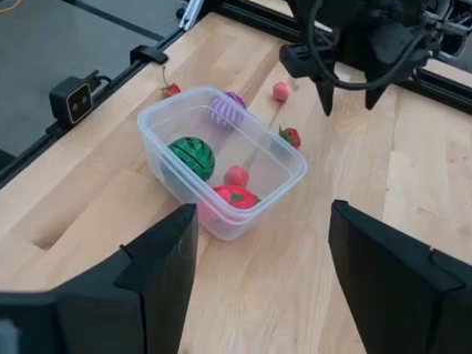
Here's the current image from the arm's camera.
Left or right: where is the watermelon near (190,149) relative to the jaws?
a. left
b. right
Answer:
a.
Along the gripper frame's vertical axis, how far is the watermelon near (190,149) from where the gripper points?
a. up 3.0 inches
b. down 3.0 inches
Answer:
b.
